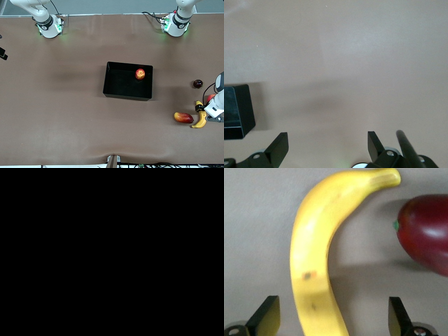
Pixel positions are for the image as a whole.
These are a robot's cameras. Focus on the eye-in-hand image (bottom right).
Is the tool tip left of the banana at pixel 313,270?
Answer: no
Along the approach axis, how far is the banana at pixel 313,270 ahead of the jaws?
Answer: roughly 2.6 cm
Using the camera on the wrist, should the hand be nudged up or down to point right at the banana at pixel 313,270?
Answer: up
